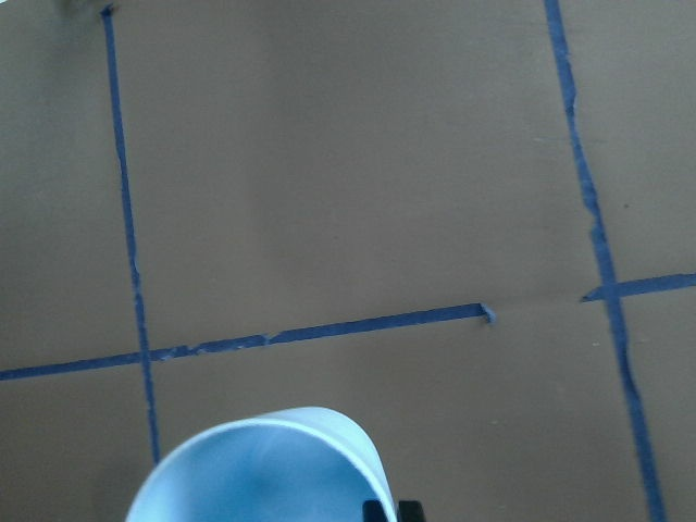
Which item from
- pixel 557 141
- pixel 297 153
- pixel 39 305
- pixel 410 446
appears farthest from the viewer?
pixel 39 305

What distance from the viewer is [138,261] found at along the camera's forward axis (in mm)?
471

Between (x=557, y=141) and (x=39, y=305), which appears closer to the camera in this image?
(x=557, y=141)

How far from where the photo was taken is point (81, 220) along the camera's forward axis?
492 millimetres

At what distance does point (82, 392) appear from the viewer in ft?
1.568

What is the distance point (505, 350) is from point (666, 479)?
0.130 m

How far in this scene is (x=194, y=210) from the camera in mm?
461

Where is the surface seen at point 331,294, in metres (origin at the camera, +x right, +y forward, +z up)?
(-0.015, 0.427, -0.030)

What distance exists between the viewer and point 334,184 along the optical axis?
0.429m

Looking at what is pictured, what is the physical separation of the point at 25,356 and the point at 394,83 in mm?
437

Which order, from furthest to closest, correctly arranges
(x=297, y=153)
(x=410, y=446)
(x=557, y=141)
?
(x=297, y=153), (x=410, y=446), (x=557, y=141)

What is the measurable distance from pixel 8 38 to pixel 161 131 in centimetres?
22.2

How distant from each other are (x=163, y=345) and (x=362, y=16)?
336 mm

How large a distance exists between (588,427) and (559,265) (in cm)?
11.5

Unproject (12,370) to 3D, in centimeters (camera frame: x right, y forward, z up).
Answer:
(-33.3, 49.5, -11.0)

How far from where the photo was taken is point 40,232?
1.655 feet

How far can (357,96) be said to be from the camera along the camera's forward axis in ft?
1.384

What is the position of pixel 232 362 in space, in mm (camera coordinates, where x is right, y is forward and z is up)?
(-103, 441, -91)

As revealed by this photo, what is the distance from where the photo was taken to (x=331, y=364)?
1.384 feet

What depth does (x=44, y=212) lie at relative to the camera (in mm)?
504

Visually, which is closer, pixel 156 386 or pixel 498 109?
pixel 498 109

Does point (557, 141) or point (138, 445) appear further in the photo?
point (138, 445)
